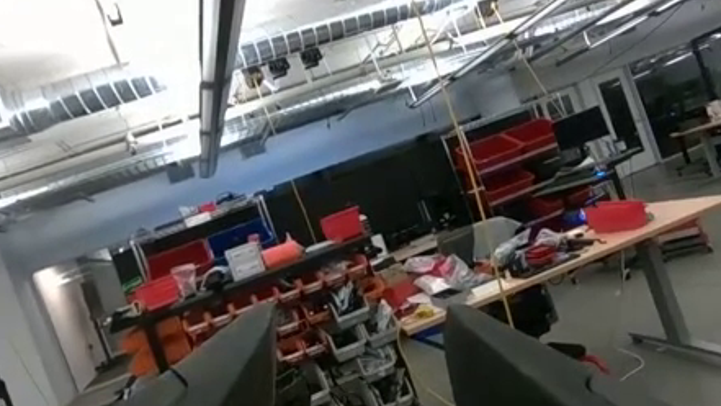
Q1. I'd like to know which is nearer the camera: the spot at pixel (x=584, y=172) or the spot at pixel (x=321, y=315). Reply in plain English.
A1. the spot at pixel (x=321, y=315)

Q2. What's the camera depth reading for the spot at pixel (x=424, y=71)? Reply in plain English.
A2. Close to 5.41 m.

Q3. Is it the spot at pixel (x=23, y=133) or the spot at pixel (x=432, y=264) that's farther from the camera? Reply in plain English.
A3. I think the spot at pixel (x=23, y=133).

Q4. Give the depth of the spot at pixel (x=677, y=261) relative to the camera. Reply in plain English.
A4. 4.09 m, roughly.

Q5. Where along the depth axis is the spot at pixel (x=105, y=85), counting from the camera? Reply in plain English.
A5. 3.62 m or so.

